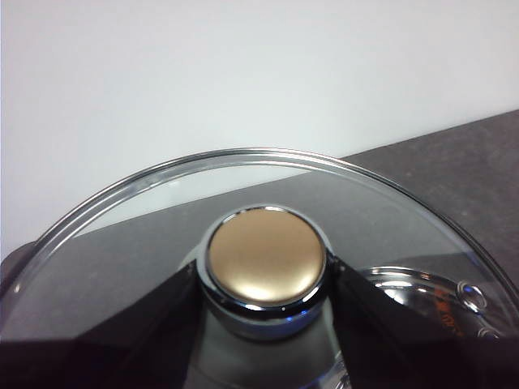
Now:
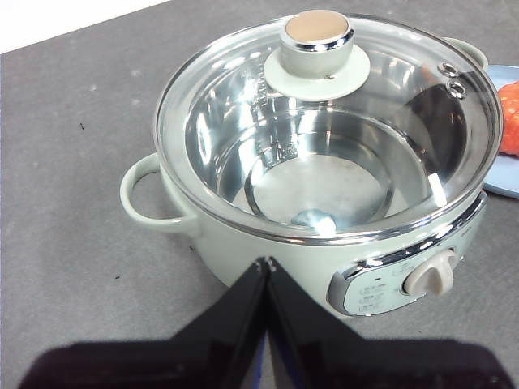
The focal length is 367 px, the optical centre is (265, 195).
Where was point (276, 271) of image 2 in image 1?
on the gripper
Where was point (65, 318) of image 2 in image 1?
out of view
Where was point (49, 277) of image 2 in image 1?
out of view
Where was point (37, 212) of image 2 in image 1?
out of view
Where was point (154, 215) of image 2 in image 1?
out of view
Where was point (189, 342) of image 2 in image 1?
on the gripper
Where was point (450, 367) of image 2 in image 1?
on the gripper
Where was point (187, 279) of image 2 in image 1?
out of view
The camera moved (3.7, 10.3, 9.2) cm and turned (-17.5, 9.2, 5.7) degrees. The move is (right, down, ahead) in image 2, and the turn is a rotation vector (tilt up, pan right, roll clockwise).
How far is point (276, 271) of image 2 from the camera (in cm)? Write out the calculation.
In image 1: it moves with the camera, so can't triangulate
Depth: about 11.7 cm
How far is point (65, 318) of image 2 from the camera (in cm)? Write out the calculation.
In image 1: out of view, so can't triangulate
Depth: about 33.4 cm
